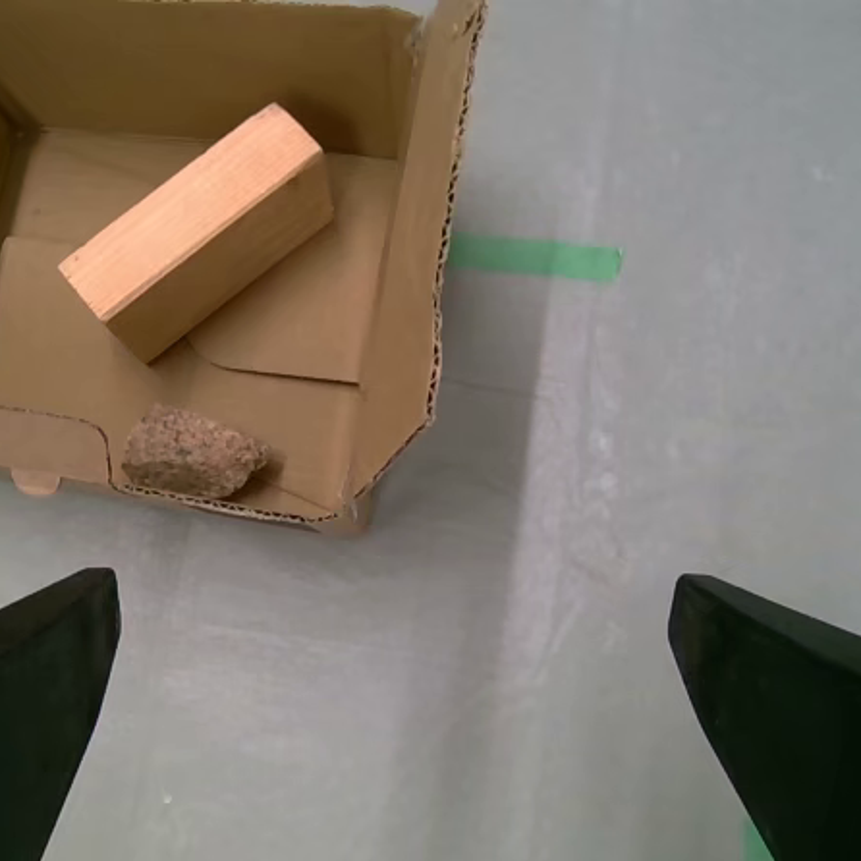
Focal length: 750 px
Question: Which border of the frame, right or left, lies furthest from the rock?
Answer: right

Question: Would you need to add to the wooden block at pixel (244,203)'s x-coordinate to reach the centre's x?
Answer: yes

